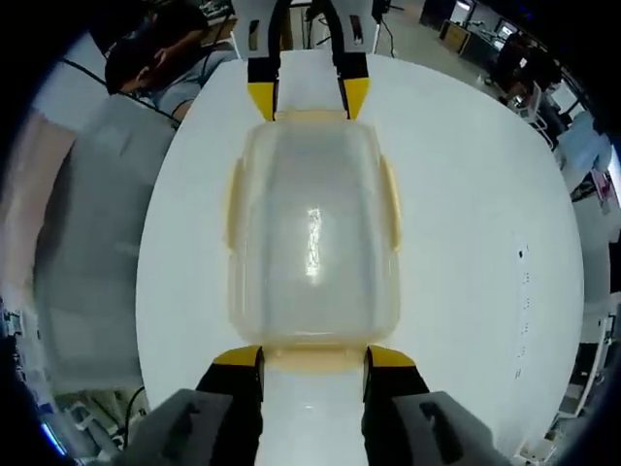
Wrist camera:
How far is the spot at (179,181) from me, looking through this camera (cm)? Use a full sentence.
From the viewpoint of this photo, the spot at (179,181) is 23.5cm away.

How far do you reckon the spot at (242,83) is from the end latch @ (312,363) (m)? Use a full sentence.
The spot at (242,83) and the end latch @ (312,363) sit about 0.449m from each other.

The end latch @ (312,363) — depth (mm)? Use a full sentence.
From the lens, the end latch @ (312,363) is about 112mm away.

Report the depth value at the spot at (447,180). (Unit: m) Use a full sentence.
The camera is separated from the spot at (447,180) by 0.228m.

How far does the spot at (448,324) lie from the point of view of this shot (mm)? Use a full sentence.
The spot at (448,324) is at a depth of 189mm.

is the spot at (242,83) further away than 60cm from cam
No.

